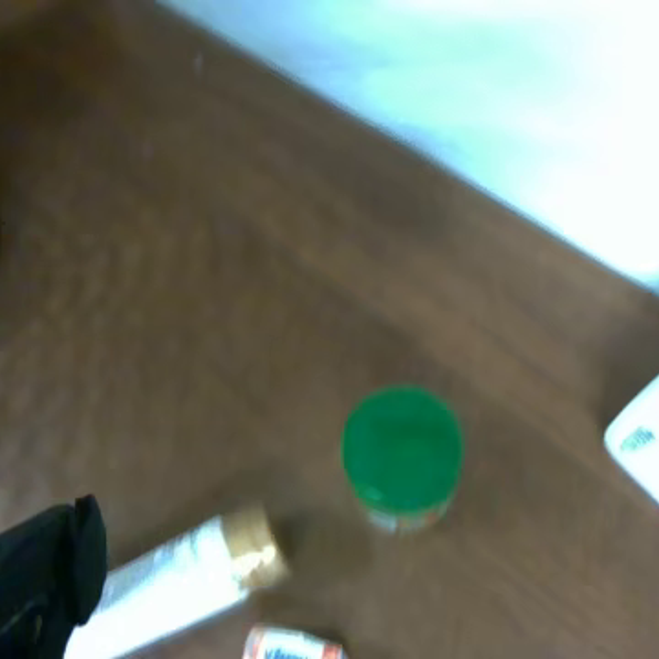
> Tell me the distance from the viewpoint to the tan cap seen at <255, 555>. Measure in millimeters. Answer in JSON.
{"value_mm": 330}
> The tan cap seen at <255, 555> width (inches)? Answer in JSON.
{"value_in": 1.0}
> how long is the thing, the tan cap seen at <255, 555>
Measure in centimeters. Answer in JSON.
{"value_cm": 4.6}
